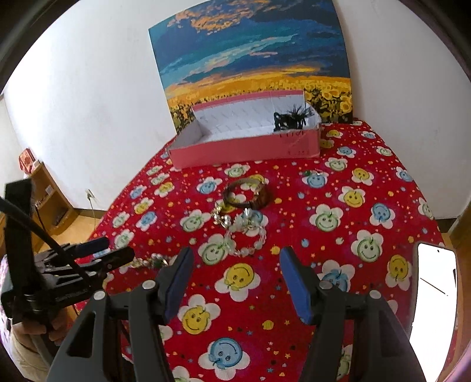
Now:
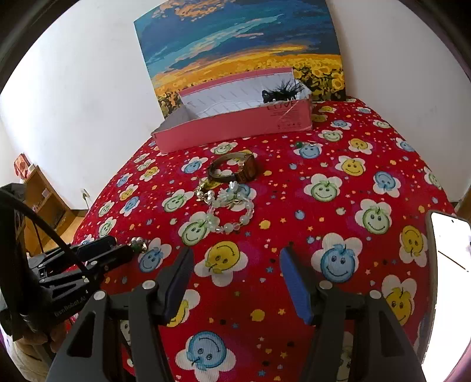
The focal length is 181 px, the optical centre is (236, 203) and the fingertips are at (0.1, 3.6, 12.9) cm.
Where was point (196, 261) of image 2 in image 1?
[216, 279]
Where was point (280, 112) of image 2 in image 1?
[292, 140]
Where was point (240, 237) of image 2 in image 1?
[254, 260]
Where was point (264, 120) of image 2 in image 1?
[276, 146]
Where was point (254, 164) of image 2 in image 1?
[266, 192]
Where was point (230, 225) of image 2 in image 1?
[246, 249]
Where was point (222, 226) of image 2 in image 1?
[239, 250]
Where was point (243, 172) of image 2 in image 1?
[257, 199]
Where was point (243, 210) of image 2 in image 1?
[256, 236]
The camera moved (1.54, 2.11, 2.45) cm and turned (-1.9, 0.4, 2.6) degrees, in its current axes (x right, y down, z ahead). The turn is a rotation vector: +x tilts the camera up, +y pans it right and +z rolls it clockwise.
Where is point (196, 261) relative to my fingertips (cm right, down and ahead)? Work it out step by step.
Match in image 1: (216, 279)
Lens distortion: small
Corrected for the turn = (216, 279) rotated by (1.9, -0.4, -2.6) degrees = (218, 273)
Shift in x = 218 - 196 = 22 px
Pixels from centre = 218 - 236 = -18 px
Depth = (focal length * move right - pixels from centre * move ahead) / shift = (181 * 1.54 - (-18) * 2.45) / 22 = (278.74 - (-44.1)) / 22 = 322.84 / 22 = 14.7 cm
Right of the camera ≈ -3.4 cm
Down from the camera ≈ 5.0 cm
From the fingertips = (right, down, depth) - fingertips = (-3.4, 5.0, 14.7) - (0.1, 3.6, 12.9) = (-3.5, 1.4, 1.8) cm
If I closed now, would that point be between the fingertips? maybe
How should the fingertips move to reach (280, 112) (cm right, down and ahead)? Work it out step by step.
Match in image 1: (292, 140)
Lens distortion: too large to triangulate
Estimated depth ≈ 22.8 cm
Right of the camera ≈ 6.3 cm
Down from the camera ≈ -13.0 cm
From the fingertips = (right, down, depth) - fingertips = (6.3, -13.0, 22.8) - (0.1, 3.6, 12.9) = (6.2, -16.6, 9.9) cm
If I closed now, would that point be between the fingertips? no
